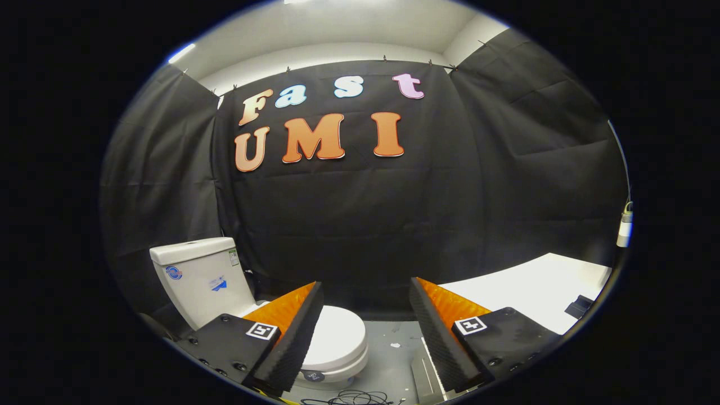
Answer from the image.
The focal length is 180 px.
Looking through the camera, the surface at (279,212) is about 108.8 centimetres away.
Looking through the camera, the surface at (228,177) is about 111.3 centimetres away.
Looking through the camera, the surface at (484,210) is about 96.6 centimetres away.
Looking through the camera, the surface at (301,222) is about 107.6 centimetres away.
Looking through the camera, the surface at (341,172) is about 104.1 centimetres away.
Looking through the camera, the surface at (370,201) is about 103.7 centimetres away.
